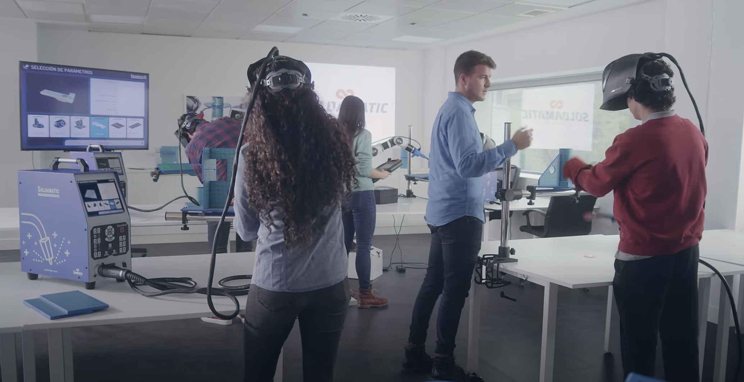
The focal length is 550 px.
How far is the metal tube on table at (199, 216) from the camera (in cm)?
279.5
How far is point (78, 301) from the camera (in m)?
1.592
